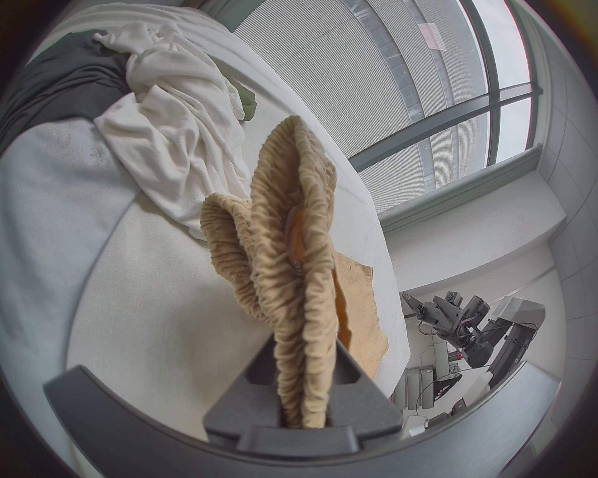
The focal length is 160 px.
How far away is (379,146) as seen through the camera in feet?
3.834

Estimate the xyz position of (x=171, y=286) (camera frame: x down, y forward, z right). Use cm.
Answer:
(3.6, 10.3, -9.8)

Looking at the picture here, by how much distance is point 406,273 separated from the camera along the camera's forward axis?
170.5 centimetres

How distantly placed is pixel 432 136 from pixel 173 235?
172.7 centimetres

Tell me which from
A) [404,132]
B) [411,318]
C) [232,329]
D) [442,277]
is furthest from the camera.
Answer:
[411,318]

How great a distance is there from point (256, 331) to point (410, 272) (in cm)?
209.2

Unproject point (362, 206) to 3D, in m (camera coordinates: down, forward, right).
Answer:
(-0.170, 0.806, 0.337)

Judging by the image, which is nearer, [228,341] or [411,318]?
[228,341]

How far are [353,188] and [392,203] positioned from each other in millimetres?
1180

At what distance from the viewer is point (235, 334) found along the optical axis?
0.128 meters

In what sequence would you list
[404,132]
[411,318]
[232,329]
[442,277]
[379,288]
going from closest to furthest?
[232,329] < [379,288] < [404,132] < [442,277] < [411,318]

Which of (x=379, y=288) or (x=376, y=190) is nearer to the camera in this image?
(x=379, y=288)

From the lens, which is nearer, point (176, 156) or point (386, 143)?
point (176, 156)

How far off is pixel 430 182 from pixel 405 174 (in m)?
0.371

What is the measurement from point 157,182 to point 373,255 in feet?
2.254

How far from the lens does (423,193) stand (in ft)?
4.887

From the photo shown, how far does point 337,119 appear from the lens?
1.027 meters

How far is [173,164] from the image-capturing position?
10.2 cm

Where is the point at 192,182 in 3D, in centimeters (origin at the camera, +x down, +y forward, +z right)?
(-4.8, 11.8, -9.0)

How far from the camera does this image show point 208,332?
0.111 metres

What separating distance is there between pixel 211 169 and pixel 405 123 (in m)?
1.576

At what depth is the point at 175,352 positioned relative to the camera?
0.084 m

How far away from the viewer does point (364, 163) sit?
124.3cm
